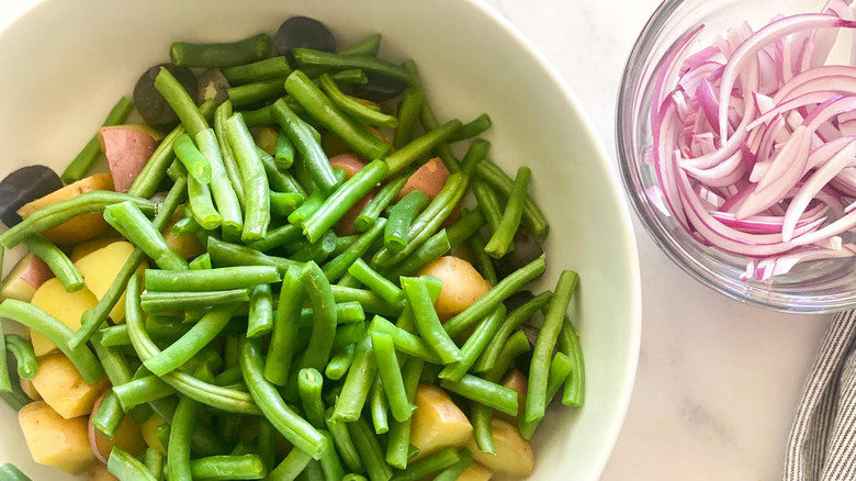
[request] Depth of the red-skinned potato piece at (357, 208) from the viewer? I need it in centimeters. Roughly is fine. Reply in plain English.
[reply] It's about 40 cm away.
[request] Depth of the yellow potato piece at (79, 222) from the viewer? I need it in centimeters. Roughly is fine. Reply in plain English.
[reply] It's about 40 cm away.
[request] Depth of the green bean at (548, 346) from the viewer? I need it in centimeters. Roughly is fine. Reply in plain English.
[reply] It's about 39 cm away.
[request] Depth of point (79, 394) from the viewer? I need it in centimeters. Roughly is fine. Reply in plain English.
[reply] It's about 38 cm away.
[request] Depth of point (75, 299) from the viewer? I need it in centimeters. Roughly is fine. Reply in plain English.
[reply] It's about 39 cm away.
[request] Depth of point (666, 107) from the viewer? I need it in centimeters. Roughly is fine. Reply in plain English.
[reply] It's about 41 cm away.
